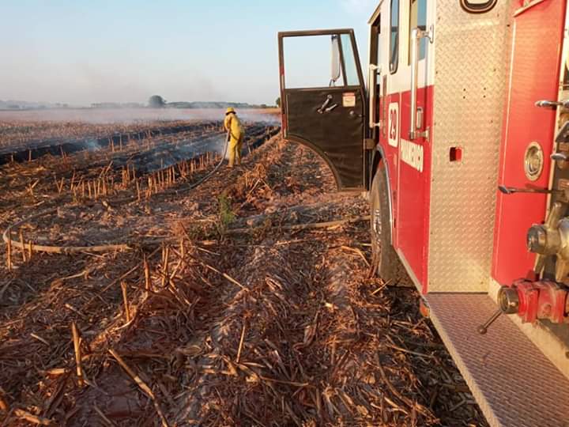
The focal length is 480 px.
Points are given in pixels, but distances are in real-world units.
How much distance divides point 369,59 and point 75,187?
7854mm

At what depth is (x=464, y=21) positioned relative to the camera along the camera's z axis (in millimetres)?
2623

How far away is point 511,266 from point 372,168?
2899 millimetres

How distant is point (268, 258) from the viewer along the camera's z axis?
541 cm

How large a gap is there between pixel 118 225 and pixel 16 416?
4952 millimetres

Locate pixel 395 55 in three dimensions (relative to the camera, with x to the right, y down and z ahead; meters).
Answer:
(0.90, -1.28, 3.89)

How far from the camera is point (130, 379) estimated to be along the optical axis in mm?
3285

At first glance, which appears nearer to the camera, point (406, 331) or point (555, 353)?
point (555, 353)

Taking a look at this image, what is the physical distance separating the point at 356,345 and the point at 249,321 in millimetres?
890

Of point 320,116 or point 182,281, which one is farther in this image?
point 320,116

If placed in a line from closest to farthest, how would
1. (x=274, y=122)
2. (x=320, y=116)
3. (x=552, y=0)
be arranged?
(x=552, y=0), (x=320, y=116), (x=274, y=122)

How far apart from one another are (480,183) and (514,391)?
119 centimetres

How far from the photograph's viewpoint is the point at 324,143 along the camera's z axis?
19.4 feet

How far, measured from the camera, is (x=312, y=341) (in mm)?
3752

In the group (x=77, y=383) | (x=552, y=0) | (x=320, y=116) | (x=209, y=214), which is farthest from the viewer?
(x=209, y=214)

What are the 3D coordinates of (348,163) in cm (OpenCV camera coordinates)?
(79, -62, 589)

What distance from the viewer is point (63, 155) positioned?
15.7 m

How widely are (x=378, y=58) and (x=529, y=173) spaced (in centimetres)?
345

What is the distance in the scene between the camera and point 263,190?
32.4 feet

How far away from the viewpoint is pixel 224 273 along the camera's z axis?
507 centimetres

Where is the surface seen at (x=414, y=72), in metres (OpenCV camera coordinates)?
(0.78, -0.85, 2.87)

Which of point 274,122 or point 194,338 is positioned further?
point 274,122

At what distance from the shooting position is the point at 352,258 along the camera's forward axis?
5410mm
